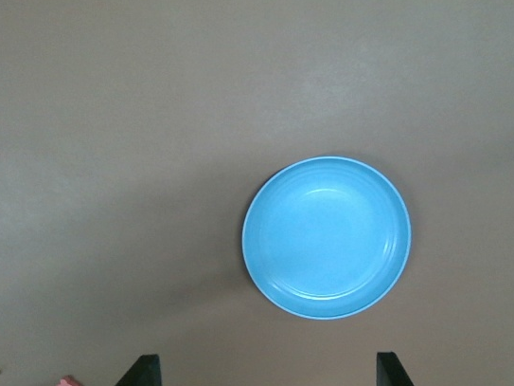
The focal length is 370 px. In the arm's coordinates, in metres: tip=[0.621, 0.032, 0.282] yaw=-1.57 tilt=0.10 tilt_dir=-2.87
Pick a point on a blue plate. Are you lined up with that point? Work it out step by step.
Blue plate: at (327, 237)
Spot straight below the gripper: (275, 224)
Error right in the image ≈ 0.063 m
Error up in the image ≈ -0.018 m
Image right, in the arm's axes = (cos(yaw), sin(yaw)) = (cos(-1.57), sin(-1.57)) = (0.001, -1.000)
Image up, in the arm's axes = (-sin(yaw), cos(yaw)) = (1.000, 0.001)
Move = error right × image right + error up × image up = 0.063 × (0.001, -1.000) + (-0.018) × (1.000, 0.001) = (-0.018, -0.063) m
New position = tip + move = (0.621, 0.032) + (-0.018, -0.063) = (0.603, -0.031) m
Length of the move = √((-0.018)² + (-0.063)²) = 0.066 m
Lined up (within 0.02 m)? 0.066 ≥ 0.02, so no
